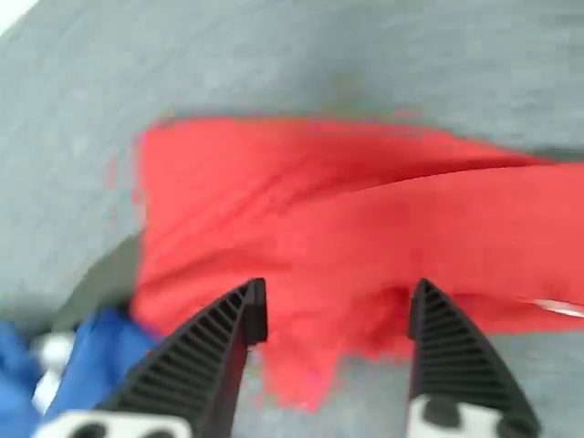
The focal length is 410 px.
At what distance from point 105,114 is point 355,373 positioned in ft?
0.817

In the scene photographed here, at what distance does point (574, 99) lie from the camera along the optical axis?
0.248m

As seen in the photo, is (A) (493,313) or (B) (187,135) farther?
(B) (187,135)

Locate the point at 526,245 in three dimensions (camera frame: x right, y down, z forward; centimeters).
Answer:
(13.9, 1.5, 24.5)

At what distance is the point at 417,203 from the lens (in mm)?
255

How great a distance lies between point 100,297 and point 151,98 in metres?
0.142

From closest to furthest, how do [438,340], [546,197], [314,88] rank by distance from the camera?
[438,340] → [546,197] → [314,88]

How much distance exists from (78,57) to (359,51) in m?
0.204

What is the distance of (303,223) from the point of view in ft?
0.879

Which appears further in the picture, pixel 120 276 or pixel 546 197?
pixel 120 276

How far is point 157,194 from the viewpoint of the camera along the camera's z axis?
11.34 inches

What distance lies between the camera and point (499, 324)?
0.247 m

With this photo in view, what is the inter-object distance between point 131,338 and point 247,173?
0.128m

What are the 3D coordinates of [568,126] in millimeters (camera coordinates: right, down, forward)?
(167, -56, 248)

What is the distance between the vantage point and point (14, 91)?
1.028 ft

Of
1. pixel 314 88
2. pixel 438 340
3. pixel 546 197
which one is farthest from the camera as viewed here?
pixel 314 88

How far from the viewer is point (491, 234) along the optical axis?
0.248m

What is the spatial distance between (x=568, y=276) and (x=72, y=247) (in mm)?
321

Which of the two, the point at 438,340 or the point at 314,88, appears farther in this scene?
the point at 314,88

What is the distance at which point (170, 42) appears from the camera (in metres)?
0.294

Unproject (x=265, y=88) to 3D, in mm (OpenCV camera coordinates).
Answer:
(-16, -89, 280)

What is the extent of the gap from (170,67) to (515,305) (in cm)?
27.3

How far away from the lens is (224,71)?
285 mm
